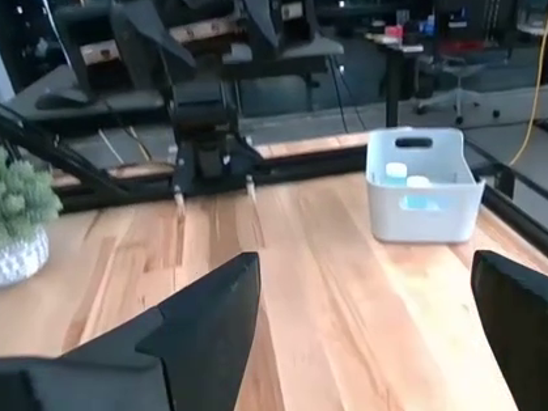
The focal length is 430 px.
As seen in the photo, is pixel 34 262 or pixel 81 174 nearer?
pixel 34 262

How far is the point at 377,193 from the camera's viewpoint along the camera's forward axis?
482 mm

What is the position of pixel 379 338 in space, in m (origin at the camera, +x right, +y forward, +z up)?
(0.097, 0.381, -0.121)

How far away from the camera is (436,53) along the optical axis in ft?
7.15

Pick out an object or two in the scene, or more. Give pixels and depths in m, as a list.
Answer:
- pale grey bin [424,189]: 0.461 m

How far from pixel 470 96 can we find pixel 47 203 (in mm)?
3604

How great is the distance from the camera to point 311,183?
67.4 centimetres

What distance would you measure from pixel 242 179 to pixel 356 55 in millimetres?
2980

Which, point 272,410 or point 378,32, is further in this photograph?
point 378,32

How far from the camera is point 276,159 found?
2.399ft

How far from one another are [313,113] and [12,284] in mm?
3341

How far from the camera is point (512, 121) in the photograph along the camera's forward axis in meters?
3.27

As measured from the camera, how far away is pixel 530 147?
2793mm

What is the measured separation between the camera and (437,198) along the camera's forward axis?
463mm

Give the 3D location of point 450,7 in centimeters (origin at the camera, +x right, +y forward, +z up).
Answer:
(90.4, 204.4, 101.8)

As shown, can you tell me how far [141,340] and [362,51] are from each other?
3538 mm

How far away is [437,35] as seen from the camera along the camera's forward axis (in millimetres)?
2124

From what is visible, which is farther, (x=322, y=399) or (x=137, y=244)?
(x=137, y=244)
